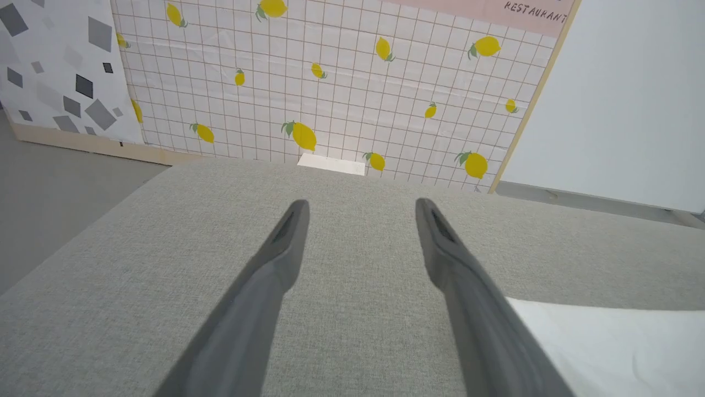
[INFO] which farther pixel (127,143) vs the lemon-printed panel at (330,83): pixel (127,143)
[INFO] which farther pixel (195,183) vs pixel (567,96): pixel (567,96)
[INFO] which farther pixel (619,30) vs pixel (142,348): pixel (619,30)
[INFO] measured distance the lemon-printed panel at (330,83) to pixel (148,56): 56.4 centimeters
